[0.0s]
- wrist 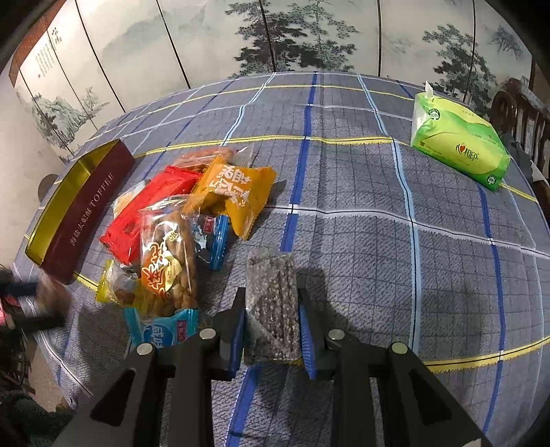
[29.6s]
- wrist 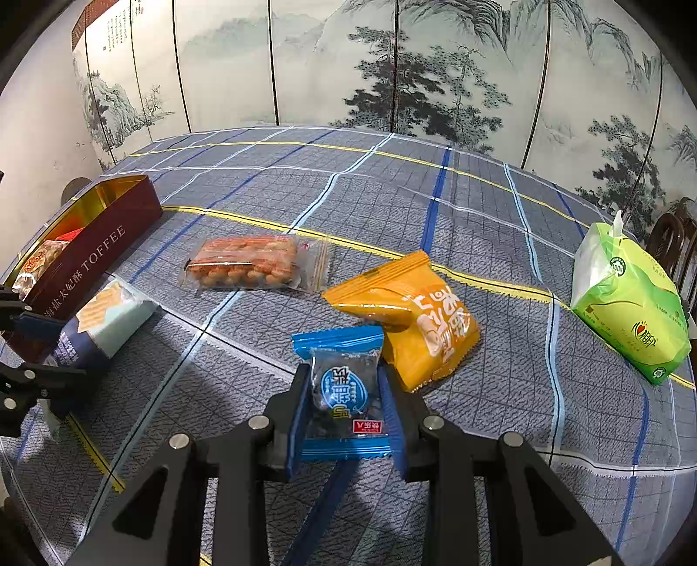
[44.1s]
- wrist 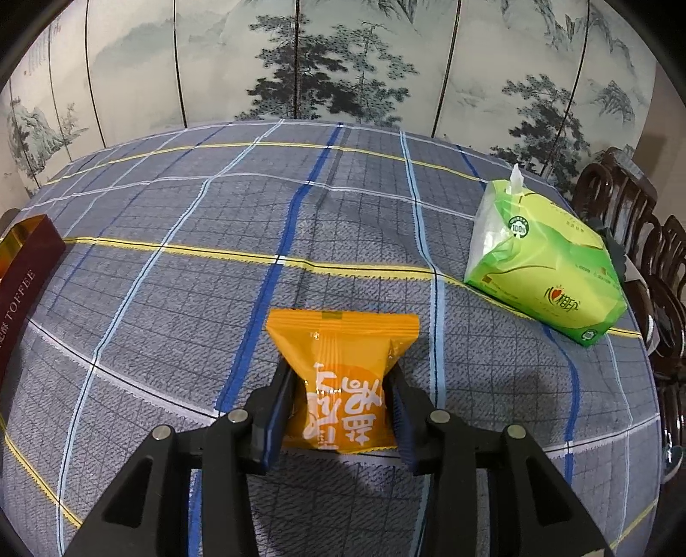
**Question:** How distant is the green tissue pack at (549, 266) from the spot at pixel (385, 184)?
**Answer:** Roughly 17.6 cm

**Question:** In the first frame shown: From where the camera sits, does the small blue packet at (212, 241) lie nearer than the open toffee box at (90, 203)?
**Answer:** Yes

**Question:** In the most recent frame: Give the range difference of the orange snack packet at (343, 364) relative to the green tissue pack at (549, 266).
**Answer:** Roughly -3.4 cm

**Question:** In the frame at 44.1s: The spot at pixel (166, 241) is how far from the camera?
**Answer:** Roughly 18.1 cm

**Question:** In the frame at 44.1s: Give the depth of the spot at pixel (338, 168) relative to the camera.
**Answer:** Roughly 26.4 cm

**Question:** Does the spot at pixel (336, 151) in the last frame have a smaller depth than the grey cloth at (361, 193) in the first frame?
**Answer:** No

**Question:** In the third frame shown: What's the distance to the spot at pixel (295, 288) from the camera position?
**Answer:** Roughly 15.9 cm

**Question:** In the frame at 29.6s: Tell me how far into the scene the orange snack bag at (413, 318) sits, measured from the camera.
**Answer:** Roughly 11.3 cm

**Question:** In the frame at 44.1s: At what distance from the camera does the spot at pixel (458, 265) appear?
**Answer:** Roughly 18.6 cm

